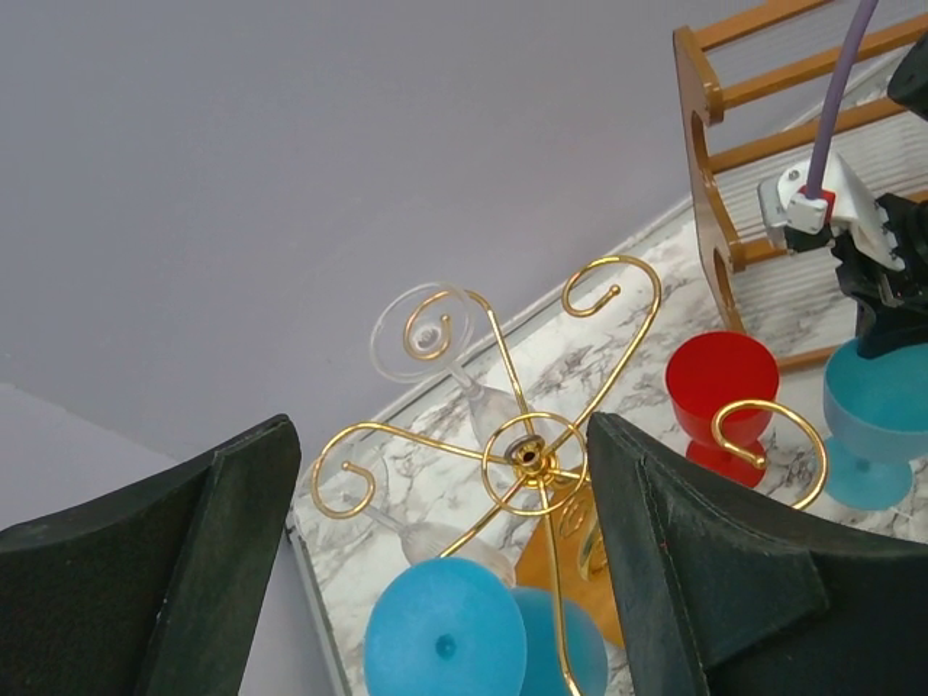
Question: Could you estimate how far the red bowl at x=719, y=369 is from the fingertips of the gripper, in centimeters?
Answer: 37

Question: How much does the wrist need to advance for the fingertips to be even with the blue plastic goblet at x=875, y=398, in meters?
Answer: 0.17

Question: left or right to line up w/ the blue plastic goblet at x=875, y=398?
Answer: right

